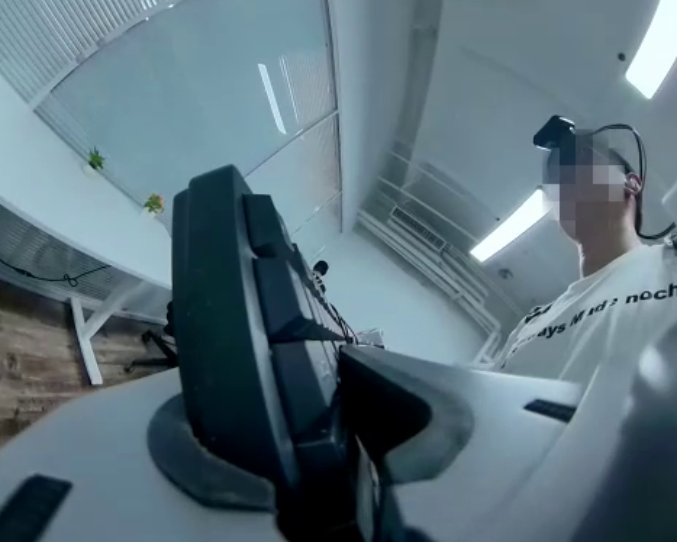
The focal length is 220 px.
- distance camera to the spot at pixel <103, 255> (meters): 0.4
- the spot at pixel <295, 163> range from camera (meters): 1.5
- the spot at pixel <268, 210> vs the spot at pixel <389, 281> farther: spot at pixel <389, 281>
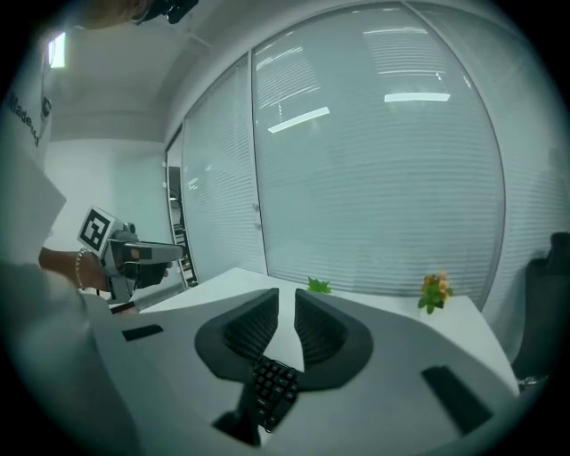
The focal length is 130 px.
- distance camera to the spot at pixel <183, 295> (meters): 0.5
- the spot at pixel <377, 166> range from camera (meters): 0.4
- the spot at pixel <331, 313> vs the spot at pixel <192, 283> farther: spot at pixel <192, 283>
